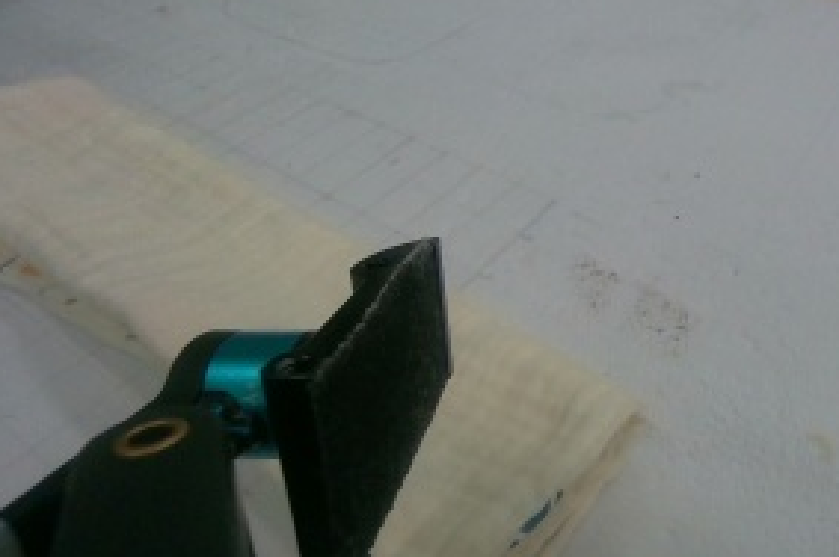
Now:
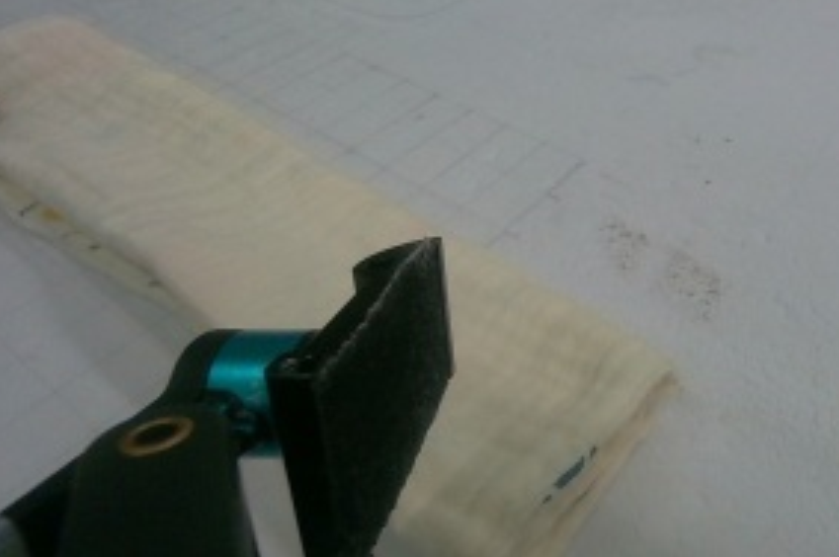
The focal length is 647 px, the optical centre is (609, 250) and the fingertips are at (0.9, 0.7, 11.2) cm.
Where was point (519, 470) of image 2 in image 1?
[488, 515]
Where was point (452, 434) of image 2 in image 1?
[423, 480]
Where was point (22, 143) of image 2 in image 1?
[6, 194]
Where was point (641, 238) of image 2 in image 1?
[612, 276]
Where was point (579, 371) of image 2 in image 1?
[548, 414]
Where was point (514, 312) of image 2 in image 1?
[485, 355]
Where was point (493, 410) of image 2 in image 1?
[463, 455]
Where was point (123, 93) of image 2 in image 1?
[107, 146]
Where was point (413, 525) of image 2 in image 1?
out of view
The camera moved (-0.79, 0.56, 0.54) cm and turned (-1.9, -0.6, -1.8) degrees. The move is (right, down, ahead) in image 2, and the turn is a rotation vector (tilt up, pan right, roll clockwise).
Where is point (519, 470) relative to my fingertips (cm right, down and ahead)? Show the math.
In image 1: (488, 515)
Lens distortion: small
Without the rotation = (488, 515) rotated by (1.9, 0.6, 1.8) degrees = (489, 486)
Shift in x = 489 - 519 = -30 px
Pixels from centre = 489 - 609 = -120 px
Depth = (focal length · move right - pixels from centre · move ahead) / shift = (647 · (-0.79) - (-120) · 0.54) / (-30) = (-511.13 - (-64.8)) / (-30) = -446.33 / (-30) = 14.9 cm
Right of the camera = (x - centre x) · depth / focal length = (519 - 609) · 14.9 / 647 = -2.1 cm
Down from the camera = (y - centre y) · depth / focal length = (470 - 250) · 14.9 / 647 = 5.1 cm
Offset = (right, down, depth) - fingertips = (-2.1, 5.1, 14.9) - (0.9, 0.7, 11.2) = (-3.0, 4.4, 3.7) cm
Is that point where the fingertips would close? no
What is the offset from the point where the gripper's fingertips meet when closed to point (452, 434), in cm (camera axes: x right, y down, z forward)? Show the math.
In image 1: (423, 480)
Lens distortion: small
Without the rotation = (423, 480) rotated by (1.9, 0.6, 1.8) degrees = (426, 450)
Shift in x = 426 - 452 = -26 px
Pixels from centre = 426 - 609 = -183 px
Depth = (focal length · move right - pixels from centre · move ahead) / shift = (647 · (-0.79) - (-183) · 0.54) / (-26) = (-511.13 - (-98.82)) / (-26) = -412.31 / (-26) = 15.9 cm
Right of the camera = (x - centre x) · depth / focal length = (452 - 609) · 15.9 / 647 = -3.9 cm
Down from the camera = (y - centre y) · depth / focal length = (434 - 250) · 15.9 / 647 = 4.5 cm
Offset = (right, down, depth) - fingertips = (-3.9, 4.5, 15.9) - (0.9, 0.7, 11.2) = (-4.8, 3.8, 4.7) cm
Is that point where the fingertips would close? no
